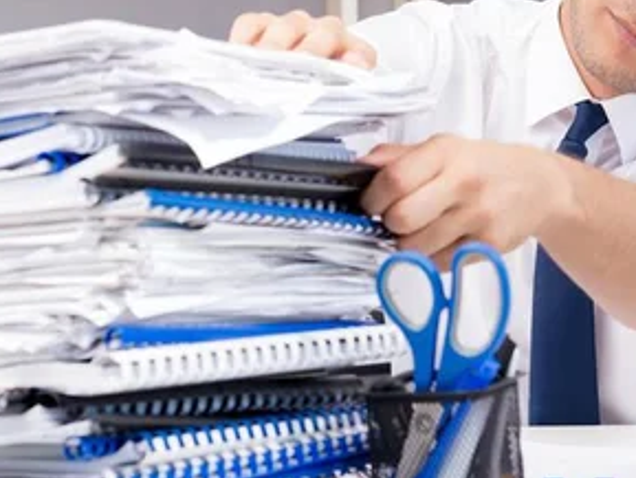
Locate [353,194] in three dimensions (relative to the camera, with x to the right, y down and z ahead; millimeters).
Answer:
(18, -23, 876)

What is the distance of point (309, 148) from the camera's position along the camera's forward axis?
2.76ft

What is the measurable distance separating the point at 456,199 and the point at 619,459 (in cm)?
34

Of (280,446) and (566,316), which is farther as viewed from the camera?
(566,316)

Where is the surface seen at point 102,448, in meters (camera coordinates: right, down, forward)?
(-0.09, 0.09, 0.74)

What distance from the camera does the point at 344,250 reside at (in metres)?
0.86

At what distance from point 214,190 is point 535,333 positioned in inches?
36.5

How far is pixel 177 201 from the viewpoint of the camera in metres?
0.75

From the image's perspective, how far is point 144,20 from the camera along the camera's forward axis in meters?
2.78

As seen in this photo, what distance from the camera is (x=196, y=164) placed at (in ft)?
2.55

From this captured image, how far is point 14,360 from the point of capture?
0.74 meters

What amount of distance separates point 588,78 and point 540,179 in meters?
0.86

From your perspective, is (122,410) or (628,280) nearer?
(122,410)

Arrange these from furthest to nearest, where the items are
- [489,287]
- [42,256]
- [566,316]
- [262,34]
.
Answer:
[566,316], [262,34], [489,287], [42,256]

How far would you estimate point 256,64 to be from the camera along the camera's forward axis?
2.68ft

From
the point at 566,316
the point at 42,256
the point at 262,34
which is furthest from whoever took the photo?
the point at 566,316

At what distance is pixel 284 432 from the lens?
0.81 metres

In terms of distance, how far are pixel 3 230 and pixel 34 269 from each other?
0.08 feet

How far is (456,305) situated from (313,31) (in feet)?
1.30

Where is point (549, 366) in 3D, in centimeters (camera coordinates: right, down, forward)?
(22, 12, 165)

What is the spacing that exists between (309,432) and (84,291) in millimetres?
157

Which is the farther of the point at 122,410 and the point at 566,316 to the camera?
the point at 566,316

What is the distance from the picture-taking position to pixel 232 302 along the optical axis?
2.57ft
